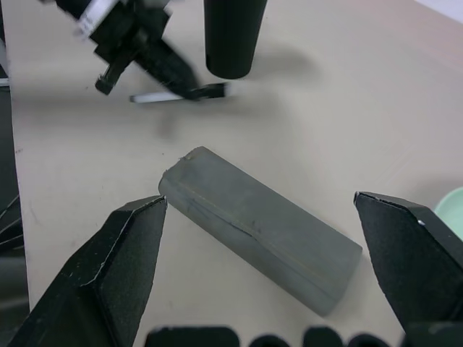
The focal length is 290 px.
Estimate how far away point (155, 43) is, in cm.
23.2
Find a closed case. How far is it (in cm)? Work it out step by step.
Position in the image: (261, 228)
Endpoints: (173, 165), (347, 286)
Apparent size = sqrt((347 - 173)^2 + (286 - 165)^2) = 212 px
True size: about 15.7 cm
Depth = focal length * true size / apparent size = 290 * 15.7 / 212 = 21.5 cm
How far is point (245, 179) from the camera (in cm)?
23.4
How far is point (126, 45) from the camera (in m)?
0.22
